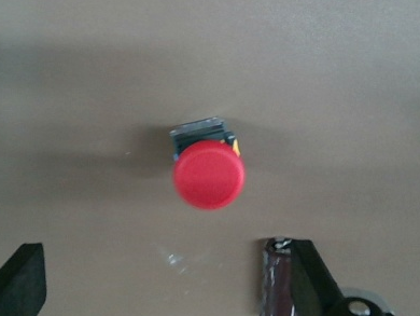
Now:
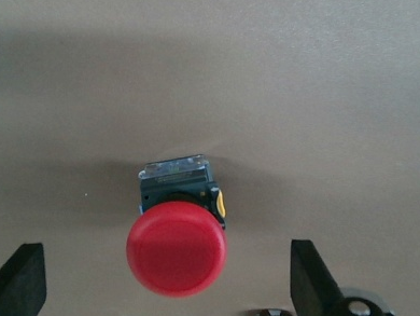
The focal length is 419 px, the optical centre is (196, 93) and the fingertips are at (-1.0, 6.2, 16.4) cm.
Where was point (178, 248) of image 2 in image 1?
[209, 172]
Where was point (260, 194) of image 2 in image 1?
[265, 145]
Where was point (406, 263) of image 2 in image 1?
[380, 195]
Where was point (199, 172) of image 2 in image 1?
[218, 126]
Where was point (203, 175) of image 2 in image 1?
[221, 128]
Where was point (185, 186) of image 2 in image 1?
[208, 136]
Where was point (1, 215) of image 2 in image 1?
[61, 173]
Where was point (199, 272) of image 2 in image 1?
[225, 189]
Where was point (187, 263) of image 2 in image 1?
[216, 183]
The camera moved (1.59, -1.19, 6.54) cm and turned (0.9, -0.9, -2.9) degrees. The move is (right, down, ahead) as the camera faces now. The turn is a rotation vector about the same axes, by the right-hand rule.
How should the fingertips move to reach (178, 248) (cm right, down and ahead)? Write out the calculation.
Match in image 1: (209, 172)
Lens distortion: small
With the camera's turn undone = (209, 172) rotated by (-0.9, 0.9, 2.9) degrees = (211, 180)
Shift in y = 180 - 248 = -68 px
Pixels from centre = 180 - 93 = 87 px
Depth = (focal length · move down - pixels from centre · move ahead) / shift = (419 · (-1.19) - 87 · 6.54) / (-68) = (-498.61 - 568.98) / (-68) = -1067.59 / (-68) = 15.7 cm
Right of the camera = (x - centre x) · depth / focal length = (178 - 196) · 15.7 / 419 = -0.7 cm
Down from the camera = (y - centre y) · depth / focal length = (248 - 93) · 15.7 / 419 = 5.8 cm
From the fingertips = (right, down, depth) - fingertips = (-0.7, 5.8, 15.7) - (-1.0, 6.2, 16.4) = (0.3, -0.4, -0.7) cm
Is that point where the fingertips would close? yes
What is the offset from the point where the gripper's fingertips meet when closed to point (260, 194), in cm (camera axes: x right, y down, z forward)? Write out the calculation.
Match in image 1: (265, 145)
Lens distortion: small
With the camera's turn undone = (265, 145) rotated by (-0.9, 0.9, 2.9) degrees = (269, 155)
Shift in y = 155 - 194 = -39 px
Pixels from centre = 155 - 93 = 62 px
Depth = (focal length · move down - pixels from centre · move ahead) / shift = (419 · (-1.19) - 62 · 6.54) / (-39) = (-498.61 - 405.48) / (-39) = -904.09 / (-39) = 23.2 cm
Right of the camera = (x - centre x) · depth / focal length = (260 - 196) · 23.2 / 419 = 3.5 cm
Down from the camera = (y - centre y) · depth / focal length = (194 - 93) · 23.2 / 419 = 5.6 cm
From the fingertips = (right, down, depth) - fingertips = (3.5, 5.6, 23.2) - (-1.0, 6.2, 16.4) = (4.5, -0.6, 6.8) cm
Is that point where the fingertips would close? no
